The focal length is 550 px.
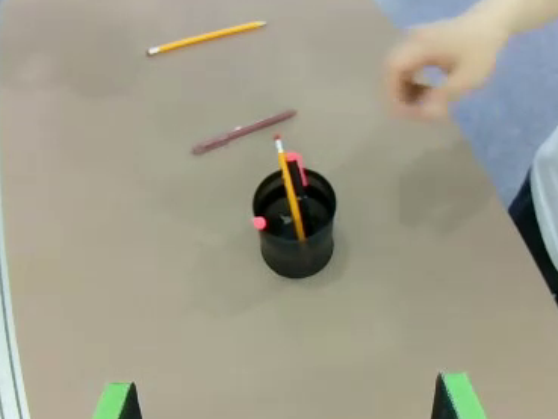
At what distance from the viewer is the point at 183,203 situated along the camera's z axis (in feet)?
2.15

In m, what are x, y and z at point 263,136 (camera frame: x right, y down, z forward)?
(-0.019, -0.092, 0.696)

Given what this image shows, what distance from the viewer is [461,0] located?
84.48 inches

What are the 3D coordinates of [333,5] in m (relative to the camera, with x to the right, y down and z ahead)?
(0.083, -0.315, 0.808)

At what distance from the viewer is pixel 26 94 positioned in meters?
0.77

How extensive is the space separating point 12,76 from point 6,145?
14.1cm

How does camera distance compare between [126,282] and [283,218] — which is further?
[126,282]

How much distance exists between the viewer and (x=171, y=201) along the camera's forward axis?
0.66 metres

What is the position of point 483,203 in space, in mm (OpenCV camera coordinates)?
(245, -9, 631)

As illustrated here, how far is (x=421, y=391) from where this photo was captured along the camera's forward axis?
534 mm

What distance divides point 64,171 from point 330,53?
15.76 inches

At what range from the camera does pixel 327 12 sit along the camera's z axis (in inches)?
31.48

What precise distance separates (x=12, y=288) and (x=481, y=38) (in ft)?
1.97

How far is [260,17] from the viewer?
80.4 cm

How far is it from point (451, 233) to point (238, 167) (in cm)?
26.9

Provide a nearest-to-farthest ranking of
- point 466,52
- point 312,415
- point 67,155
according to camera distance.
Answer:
point 466,52
point 312,415
point 67,155

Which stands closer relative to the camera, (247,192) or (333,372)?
(333,372)

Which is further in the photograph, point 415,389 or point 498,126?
point 498,126

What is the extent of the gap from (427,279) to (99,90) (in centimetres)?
52.0

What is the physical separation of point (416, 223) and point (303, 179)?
16.0 centimetres

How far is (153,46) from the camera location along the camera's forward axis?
79.0 cm

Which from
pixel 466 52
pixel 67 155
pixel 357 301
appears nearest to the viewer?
pixel 466 52

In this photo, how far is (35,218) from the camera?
663mm
